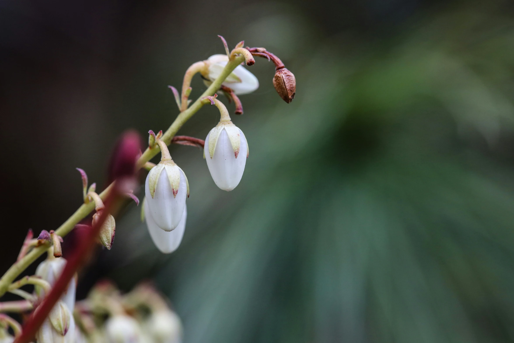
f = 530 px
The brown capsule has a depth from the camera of 7 cm.
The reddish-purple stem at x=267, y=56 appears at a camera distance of 7 cm.
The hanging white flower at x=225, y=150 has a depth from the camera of 7 cm.
